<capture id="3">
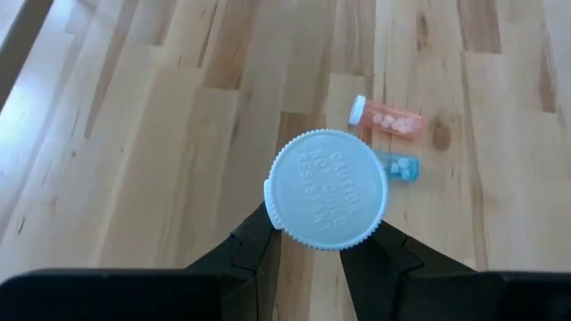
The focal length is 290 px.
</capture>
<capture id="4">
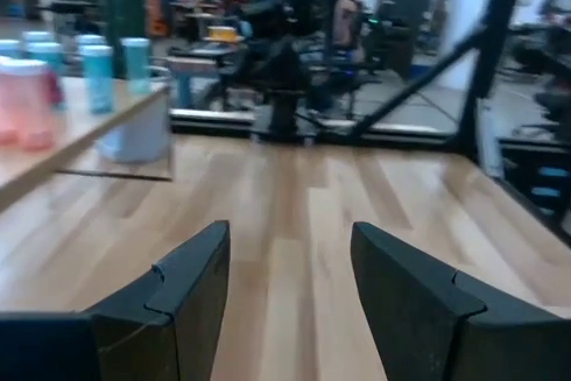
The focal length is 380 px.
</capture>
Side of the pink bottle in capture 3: right.
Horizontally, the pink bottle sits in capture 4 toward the left.
